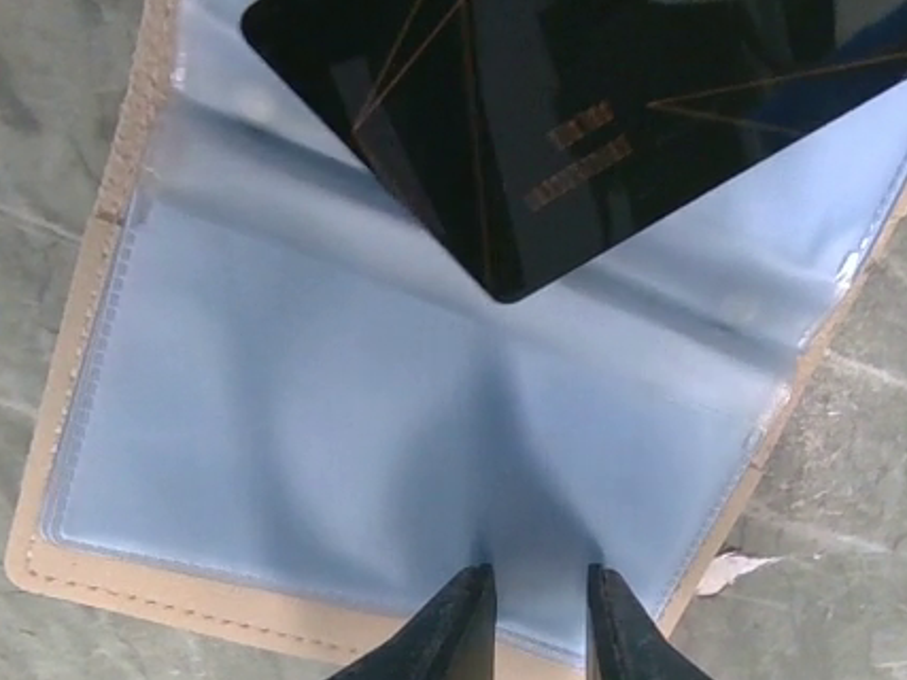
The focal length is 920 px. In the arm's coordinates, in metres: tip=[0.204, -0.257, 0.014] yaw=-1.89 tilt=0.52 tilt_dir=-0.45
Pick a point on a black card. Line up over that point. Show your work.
Black card: at (551, 94)
Going straight down, the gripper lands at: (538, 568)
Gap right in the picture ≈ 0.002 m
Gap up in the picture ≈ 0.074 m
Picture right, in the arm's axes = (cos(yaw), sin(yaw)) = (cos(-1.89), sin(-1.89)) = (-0.314, -0.949)
Picture up, in the arm's axes = (-sin(yaw), cos(yaw)) = (0.949, -0.314)
Move = gap right × picture right + gap up × picture up = 0.002 × (-0.314, -0.949) + 0.074 × (0.949, -0.314) = (0.070, -0.025) m
Target = tip + move = (0.204, -0.257) + (0.070, -0.025) = (0.274, -0.282) m
Distance to move = √(0.070² + (-0.025)²) = 0.074 m
Already lined up (within 0.02 m)? 0.074 ≥ 0.02, so no
